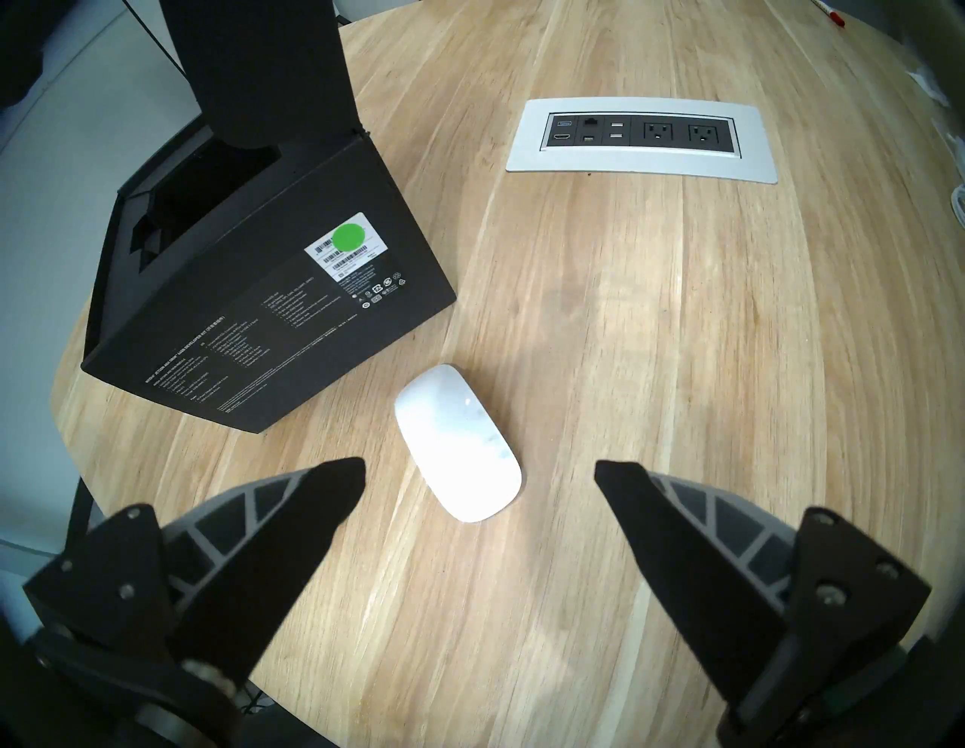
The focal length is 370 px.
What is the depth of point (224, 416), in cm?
26.0
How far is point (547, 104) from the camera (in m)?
0.373
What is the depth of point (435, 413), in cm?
26.3
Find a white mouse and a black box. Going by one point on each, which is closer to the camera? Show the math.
White mouse: at (467, 463), depth ≈ 24.3 cm
Black box: at (232, 305), depth ≈ 19.8 cm
Depths: 19.8 < 24.3
Answer: black box
